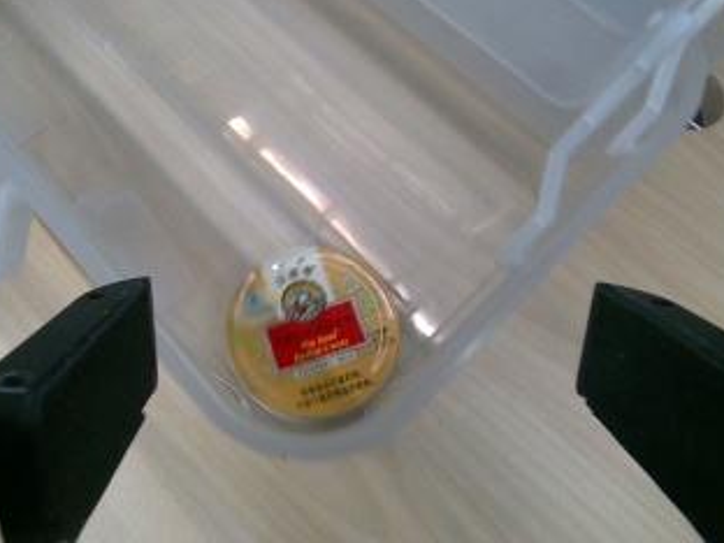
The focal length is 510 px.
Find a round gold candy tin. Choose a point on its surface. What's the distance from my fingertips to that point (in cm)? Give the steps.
Where the fingertips would meet: at (356, 293), depth ≈ 11.2 cm
Round gold candy tin: at (312, 316), depth ≈ 20.4 cm
Ahead = object depth - fingertip depth = 20.4 - 11.2 = 9.2 cm
Right of the fingertips ≈ -1.1 cm
Down from the fingertips ≈ 1.5 cm
Distance = √(ahead² + right² + down²) = √(9.2² + (-1.1)² + 1.5²) = 9.4 cm
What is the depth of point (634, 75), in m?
0.125
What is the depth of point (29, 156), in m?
0.257
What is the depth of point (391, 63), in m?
0.282
